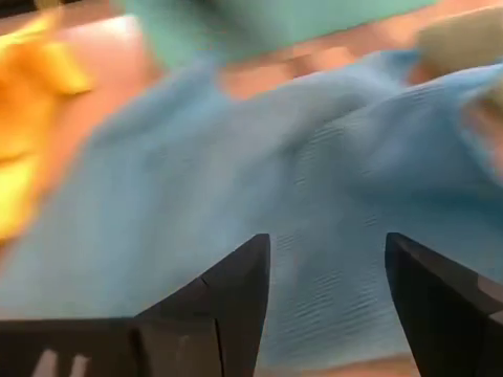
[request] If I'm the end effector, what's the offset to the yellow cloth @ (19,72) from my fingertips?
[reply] Left by 19.6 cm, up by 5.0 cm, forward by 13.9 cm.
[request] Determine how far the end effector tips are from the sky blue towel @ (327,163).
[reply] 6.9 cm.
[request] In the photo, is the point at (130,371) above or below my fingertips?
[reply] Below.
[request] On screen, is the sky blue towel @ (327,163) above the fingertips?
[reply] Yes.
